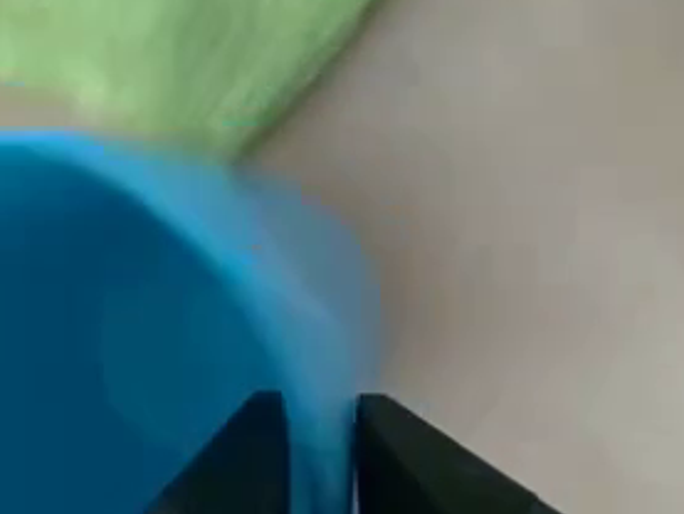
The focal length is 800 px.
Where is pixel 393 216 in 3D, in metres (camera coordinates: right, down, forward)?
(0.012, -0.010, 0.194)

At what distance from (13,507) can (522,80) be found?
142 mm

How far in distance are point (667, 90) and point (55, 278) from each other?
14.0 cm

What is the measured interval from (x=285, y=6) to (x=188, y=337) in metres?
0.072

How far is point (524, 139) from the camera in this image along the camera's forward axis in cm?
19.1

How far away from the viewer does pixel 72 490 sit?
5.96 inches

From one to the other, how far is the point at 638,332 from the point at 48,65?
15.2 cm

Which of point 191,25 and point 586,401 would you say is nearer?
point 191,25

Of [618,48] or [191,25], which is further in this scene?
[618,48]

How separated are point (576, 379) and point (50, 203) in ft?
0.416

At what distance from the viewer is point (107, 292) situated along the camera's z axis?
0.543 ft

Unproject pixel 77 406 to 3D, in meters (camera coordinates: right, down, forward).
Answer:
(-0.056, 0.031, 0.163)

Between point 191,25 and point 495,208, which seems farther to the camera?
point 495,208

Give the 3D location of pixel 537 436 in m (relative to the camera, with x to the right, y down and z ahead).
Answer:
(0.046, 0.043, 0.196)

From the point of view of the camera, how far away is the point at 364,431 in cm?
9.9

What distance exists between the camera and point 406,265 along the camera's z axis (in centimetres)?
19.4

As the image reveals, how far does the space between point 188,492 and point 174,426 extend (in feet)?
0.344

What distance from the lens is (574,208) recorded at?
0.192 meters

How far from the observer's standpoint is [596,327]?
0.194 metres

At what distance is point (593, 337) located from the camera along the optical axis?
19.4 cm

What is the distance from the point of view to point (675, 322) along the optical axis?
193 mm
